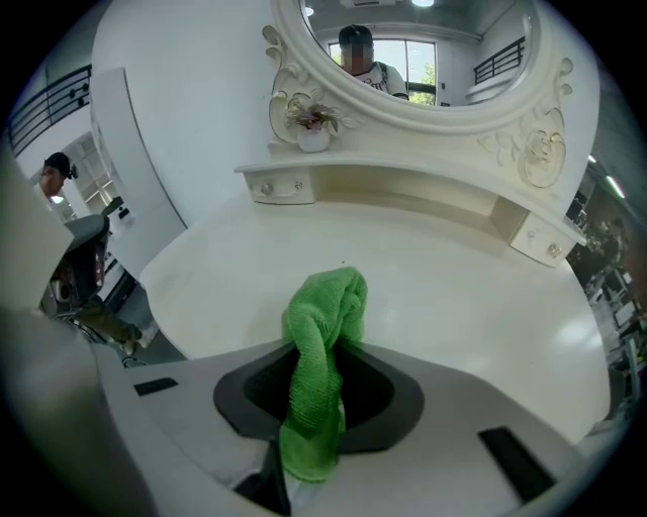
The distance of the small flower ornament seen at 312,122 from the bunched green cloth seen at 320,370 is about 326mm.
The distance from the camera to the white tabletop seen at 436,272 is 154mm.
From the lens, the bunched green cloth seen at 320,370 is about 79mm away.
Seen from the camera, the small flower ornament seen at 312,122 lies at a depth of 205mm.
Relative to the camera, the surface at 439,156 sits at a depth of 215mm.
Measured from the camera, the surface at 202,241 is 252mm away.
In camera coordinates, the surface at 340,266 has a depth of 175mm.
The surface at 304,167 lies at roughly 242mm from the camera.
